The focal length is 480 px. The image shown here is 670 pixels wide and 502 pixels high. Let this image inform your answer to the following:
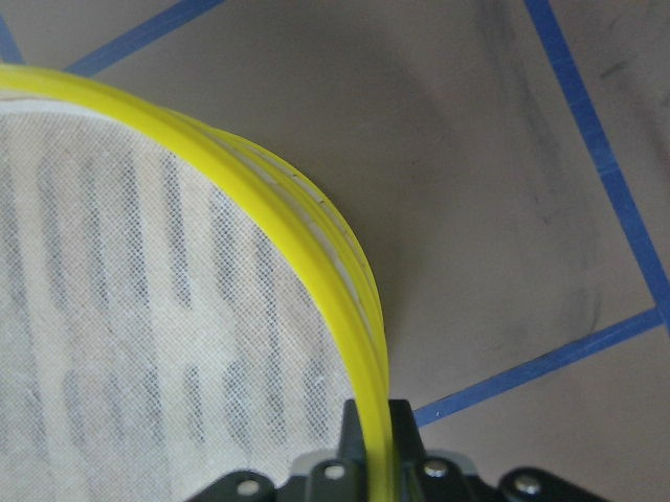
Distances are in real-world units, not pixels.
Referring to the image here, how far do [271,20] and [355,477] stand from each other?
0.674 ft

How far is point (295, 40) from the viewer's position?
23.2 cm

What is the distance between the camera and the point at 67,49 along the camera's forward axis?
0.240 meters

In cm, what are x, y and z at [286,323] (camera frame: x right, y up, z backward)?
(-1.8, -2.4, -15.5)

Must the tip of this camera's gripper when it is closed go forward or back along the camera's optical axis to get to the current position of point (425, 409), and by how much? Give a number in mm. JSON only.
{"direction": "forward", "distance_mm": 94}

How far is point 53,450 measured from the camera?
0.168 metres

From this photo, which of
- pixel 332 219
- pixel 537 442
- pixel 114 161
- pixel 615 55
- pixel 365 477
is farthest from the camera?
pixel 537 442

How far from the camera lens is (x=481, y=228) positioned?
0.239 m

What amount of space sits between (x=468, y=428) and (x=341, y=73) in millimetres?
192

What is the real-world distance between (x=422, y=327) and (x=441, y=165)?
82 mm

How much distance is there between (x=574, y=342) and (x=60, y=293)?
9.01 inches

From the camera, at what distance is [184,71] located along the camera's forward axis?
0.238 metres

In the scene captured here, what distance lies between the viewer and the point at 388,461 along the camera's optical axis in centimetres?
12.6

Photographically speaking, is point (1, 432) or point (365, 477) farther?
point (1, 432)

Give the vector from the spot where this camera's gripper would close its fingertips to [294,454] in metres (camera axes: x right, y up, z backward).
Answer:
(-0.026, -0.009, -0.001)

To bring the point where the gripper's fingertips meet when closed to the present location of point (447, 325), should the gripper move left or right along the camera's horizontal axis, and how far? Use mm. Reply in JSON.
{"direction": "right", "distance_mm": 43}

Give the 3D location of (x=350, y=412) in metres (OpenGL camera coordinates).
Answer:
(0.003, -0.049, -0.145)

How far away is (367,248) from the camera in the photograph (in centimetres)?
24.4

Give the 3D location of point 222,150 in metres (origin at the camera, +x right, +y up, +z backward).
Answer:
(-0.029, 0.024, -0.119)

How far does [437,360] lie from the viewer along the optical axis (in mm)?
250

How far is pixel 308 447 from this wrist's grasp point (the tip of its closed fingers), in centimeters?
2.3

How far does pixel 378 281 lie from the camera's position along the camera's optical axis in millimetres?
246

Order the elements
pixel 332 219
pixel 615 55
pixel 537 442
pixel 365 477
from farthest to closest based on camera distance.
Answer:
pixel 537 442
pixel 615 55
pixel 332 219
pixel 365 477

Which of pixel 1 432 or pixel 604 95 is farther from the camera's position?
pixel 604 95

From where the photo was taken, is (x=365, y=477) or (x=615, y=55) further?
(x=615, y=55)

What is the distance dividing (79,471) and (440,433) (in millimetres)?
169

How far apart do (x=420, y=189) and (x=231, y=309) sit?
12.0cm
